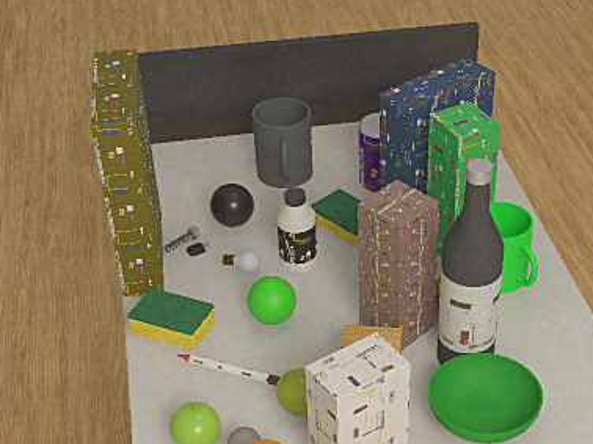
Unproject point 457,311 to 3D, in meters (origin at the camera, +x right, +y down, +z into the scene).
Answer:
(0.199, 0.111, 1.327)

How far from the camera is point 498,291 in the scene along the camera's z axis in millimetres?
1322

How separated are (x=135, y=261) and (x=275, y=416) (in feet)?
1.041

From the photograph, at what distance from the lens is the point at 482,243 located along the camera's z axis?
127.0 cm

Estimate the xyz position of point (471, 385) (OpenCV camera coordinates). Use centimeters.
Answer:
(22.3, 20.8, 135.6)

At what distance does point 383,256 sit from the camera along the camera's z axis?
1.353m

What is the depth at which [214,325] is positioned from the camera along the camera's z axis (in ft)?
4.885

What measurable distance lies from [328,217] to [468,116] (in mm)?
280

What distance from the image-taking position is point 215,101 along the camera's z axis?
1899mm

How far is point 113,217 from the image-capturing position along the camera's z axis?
1.466 m

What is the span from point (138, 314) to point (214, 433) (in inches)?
9.81

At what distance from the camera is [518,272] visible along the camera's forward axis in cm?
150.0

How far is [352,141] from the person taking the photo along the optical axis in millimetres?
1855

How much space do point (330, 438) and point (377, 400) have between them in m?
0.069
